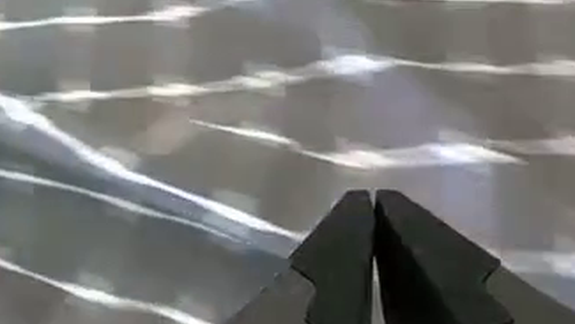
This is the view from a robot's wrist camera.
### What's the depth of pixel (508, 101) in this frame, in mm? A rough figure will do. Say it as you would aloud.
two hundred millimetres

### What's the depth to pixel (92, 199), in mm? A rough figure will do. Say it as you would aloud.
one hundred ninety-three millimetres

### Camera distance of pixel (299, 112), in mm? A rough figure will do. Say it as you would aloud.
one hundred ninety-nine millimetres

